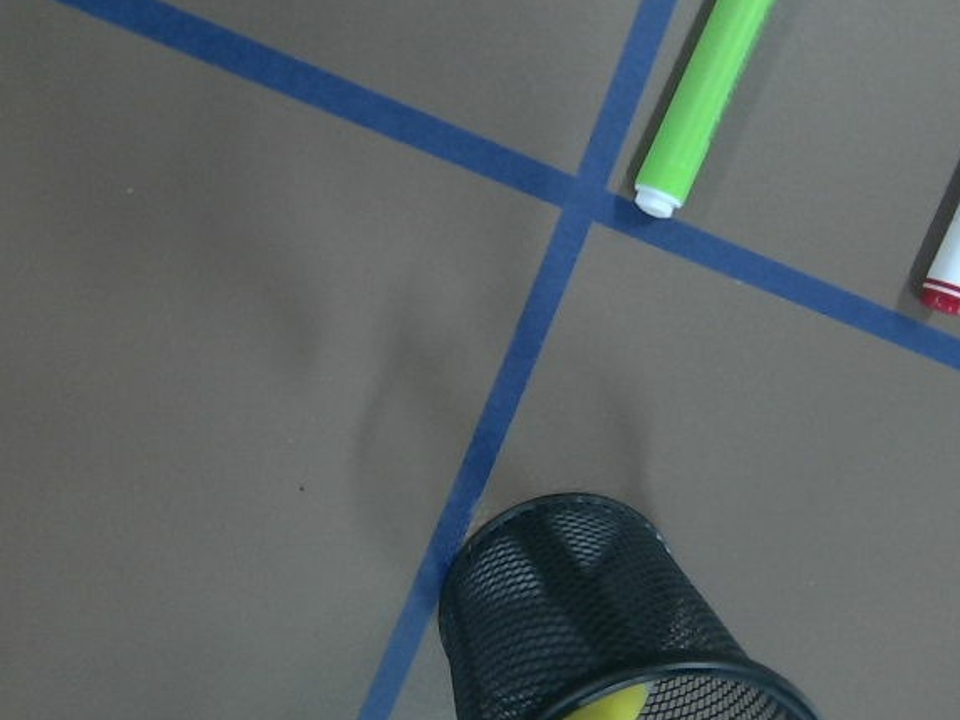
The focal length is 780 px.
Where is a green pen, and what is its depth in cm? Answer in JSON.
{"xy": [672, 164], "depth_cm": 22.4}
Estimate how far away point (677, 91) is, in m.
0.227
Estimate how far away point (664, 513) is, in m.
0.265
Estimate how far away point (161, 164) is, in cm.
20.9
